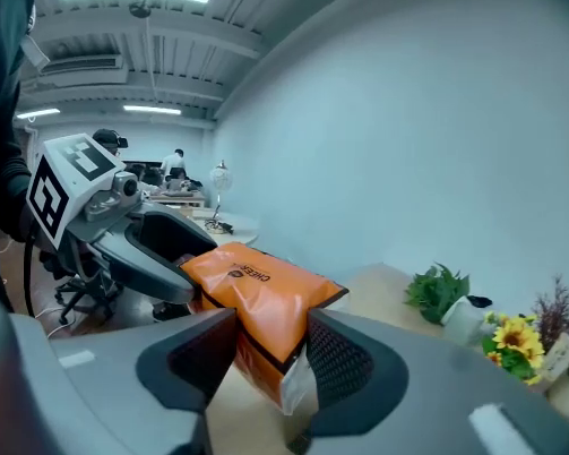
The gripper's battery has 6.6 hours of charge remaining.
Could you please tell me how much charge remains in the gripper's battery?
The gripper's battery has 6.6 hours of charge remaining.
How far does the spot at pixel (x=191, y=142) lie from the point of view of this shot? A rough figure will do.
About 4.0 m.
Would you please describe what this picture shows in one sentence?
Gripper jaws are holding an orange packet with black trim in a bright indoor room, with plants and flowers to the right and people working in the background.
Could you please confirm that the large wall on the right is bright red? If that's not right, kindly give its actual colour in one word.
White
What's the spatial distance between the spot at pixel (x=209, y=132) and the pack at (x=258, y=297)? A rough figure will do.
About 5.0 m.
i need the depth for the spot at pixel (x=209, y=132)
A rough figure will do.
About 3.9 m.
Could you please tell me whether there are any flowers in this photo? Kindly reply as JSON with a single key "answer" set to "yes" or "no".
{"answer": "yes"}
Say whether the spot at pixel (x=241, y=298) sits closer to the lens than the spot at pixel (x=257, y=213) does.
Yes.
